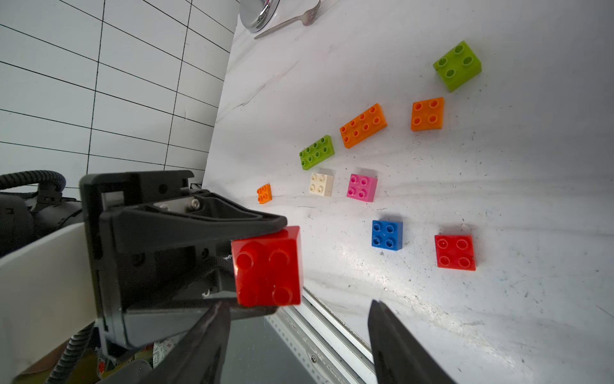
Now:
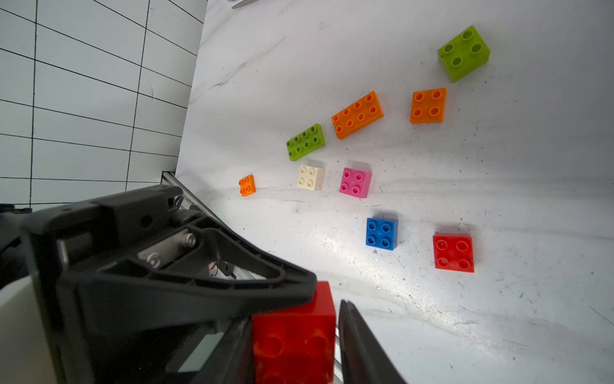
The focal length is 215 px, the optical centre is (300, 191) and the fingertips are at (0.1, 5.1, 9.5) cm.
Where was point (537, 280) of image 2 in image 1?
[542, 278]
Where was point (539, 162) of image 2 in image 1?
[535, 163]
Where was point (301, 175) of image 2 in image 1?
[312, 182]
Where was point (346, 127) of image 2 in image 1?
[353, 137]
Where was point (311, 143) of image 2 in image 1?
[322, 152]
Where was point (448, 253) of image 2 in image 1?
[449, 252]
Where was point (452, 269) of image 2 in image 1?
[454, 267]
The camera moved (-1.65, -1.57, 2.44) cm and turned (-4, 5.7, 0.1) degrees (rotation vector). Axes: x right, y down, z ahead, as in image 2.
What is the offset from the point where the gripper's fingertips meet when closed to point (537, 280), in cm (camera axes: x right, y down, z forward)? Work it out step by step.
In image 1: (542, 278)
Lens distortion: small
With the camera's turn undone = (542, 278) rotated by (4, -5.7, -0.1) degrees = (494, 253)
Parallax in x = 494 - 537 = -43 px
Pixels from centre = 494 - 300 = 194 px
Depth = (focal length * move right - pixels from centre * move ahead) / parallax = (215 * (-1.65) - 194 * 2.44) / (-43) = (-354.75 - 473.36) / (-43) = -828.11 / (-43) = 19.3 cm
Right of the camera ~ 21.4 cm
Down from the camera ~ 7.4 cm
Offset = (right, down, depth) - fingertips = (21.4, 7.4, 19.3) - (0.1, 5.1, 9.5) = (21.3, 2.3, 9.8) cm
Between the fingers? no
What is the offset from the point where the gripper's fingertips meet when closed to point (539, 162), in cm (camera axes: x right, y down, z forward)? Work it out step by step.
In image 1: (535, 163)
Lens distortion: small
With the camera's turn undone = (535, 163) rotated by (4, -5.7, -0.1) degrees = (495, 151)
Parallax in x = 495 - 539 = -44 px
Pixels from centre = 495 - 300 = 195 px
Depth = (focal length * move right - pixels from centre * move ahead) / parallax = (215 * (-1.65) - 195 * 2.44) / (-44) = (-354.75 - 475.8) / (-44) = -830.55 / (-44) = 18.9 cm
Right of the camera ~ 21.1 cm
Down from the camera ~ -2.4 cm
Offset = (right, down, depth) - fingertips = (21.1, -2.4, 18.9) - (0.1, 5.1, 9.5) = (21.0, -7.5, 9.4) cm
Between the fingers? no
